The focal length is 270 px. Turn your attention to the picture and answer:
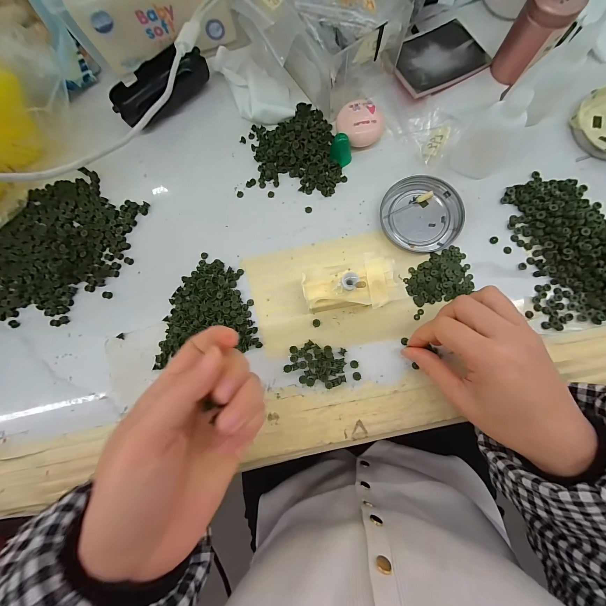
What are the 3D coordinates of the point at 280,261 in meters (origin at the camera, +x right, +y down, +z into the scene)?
(-0.023, -0.044, 0.284)

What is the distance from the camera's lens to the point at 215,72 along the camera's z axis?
317 millimetres

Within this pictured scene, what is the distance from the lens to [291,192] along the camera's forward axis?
0.294 m

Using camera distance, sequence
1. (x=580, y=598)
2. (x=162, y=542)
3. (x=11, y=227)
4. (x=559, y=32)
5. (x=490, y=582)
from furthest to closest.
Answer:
(x=11, y=227) → (x=559, y=32) → (x=580, y=598) → (x=490, y=582) → (x=162, y=542)

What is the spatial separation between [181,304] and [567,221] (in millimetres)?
377

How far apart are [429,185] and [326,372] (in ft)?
0.706

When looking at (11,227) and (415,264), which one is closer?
(415,264)

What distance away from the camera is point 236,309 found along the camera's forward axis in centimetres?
27.2

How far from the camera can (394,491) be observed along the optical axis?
0.297 meters

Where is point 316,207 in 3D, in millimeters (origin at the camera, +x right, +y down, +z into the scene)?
(15, -101, 289)

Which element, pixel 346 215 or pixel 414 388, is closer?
pixel 414 388

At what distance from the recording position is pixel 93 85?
0.333 meters

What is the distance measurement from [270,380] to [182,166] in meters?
0.259

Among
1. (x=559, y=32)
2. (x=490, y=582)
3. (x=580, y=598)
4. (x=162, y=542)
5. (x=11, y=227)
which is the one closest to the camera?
(x=162, y=542)

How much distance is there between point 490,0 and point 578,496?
47.6 centimetres

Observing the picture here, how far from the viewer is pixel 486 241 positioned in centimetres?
27.0

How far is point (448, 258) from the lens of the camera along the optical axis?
0.874 ft

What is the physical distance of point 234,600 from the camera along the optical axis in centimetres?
19.1

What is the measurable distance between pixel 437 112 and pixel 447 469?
17.19 inches

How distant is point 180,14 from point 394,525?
528 mm

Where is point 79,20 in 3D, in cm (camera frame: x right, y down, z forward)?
(-22.2, -28.0, 26.8)

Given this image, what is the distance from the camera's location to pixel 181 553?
0.472 ft

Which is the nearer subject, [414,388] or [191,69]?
[414,388]
